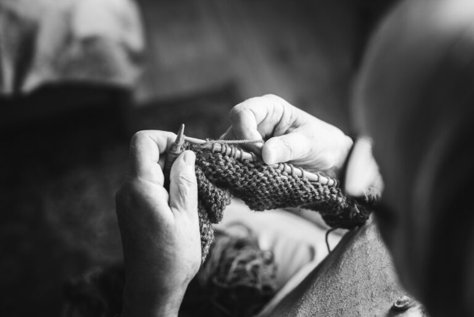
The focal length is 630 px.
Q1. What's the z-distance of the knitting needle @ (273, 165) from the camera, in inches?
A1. I'd say 25.2 in.

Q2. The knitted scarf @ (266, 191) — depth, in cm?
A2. Close to 64.2 cm.

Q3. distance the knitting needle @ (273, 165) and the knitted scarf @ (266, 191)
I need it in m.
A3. My estimate is 0.027 m.

